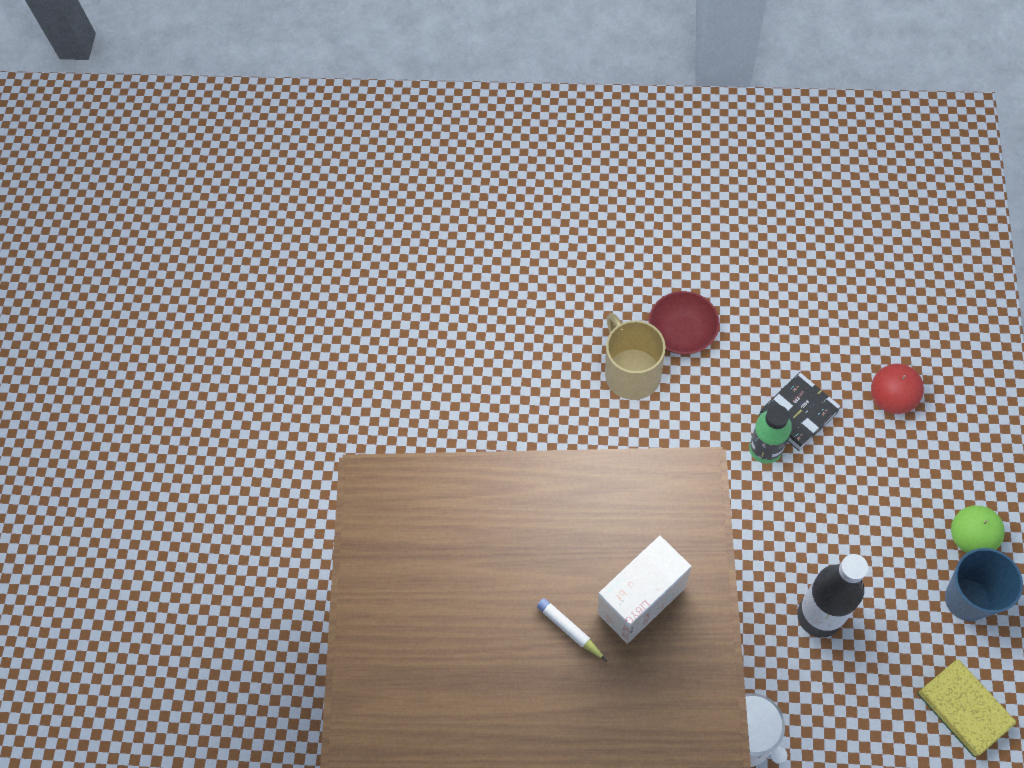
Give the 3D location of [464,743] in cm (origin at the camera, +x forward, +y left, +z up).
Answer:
(115.3, 4.5, -33.7)

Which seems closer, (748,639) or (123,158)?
(748,639)

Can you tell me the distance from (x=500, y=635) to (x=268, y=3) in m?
2.163

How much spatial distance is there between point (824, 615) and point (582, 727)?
500mm

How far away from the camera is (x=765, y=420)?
164.7 cm

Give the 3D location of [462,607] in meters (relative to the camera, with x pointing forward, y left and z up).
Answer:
(1.207, 0.049, -0.219)

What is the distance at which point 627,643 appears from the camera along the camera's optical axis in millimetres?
1181

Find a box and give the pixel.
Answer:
(804, 409)

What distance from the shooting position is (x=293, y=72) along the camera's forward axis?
2843mm

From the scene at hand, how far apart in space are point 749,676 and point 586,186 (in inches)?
31.20

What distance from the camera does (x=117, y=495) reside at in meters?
1.761

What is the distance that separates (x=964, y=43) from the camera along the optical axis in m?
2.778

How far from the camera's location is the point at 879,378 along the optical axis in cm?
171.8

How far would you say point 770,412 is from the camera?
1635 millimetres

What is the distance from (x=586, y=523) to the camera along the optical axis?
1.236 metres

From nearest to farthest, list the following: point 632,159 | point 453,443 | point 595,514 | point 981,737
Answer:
point 595,514, point 981,737, point 453,443, point 632,159

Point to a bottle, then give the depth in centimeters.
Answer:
[770,434], 164.9 centimeters

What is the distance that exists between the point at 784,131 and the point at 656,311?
0.398 meters

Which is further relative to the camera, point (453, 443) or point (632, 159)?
point (632, 159)
